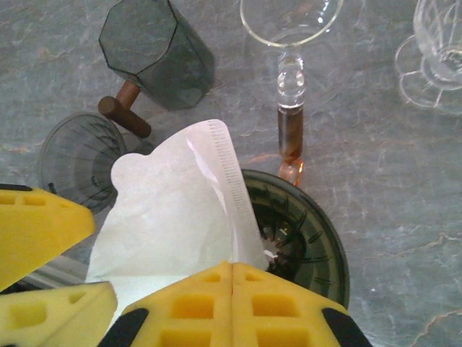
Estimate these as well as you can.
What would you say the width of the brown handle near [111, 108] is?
about 18 mm
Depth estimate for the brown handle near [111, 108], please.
about 261 mm
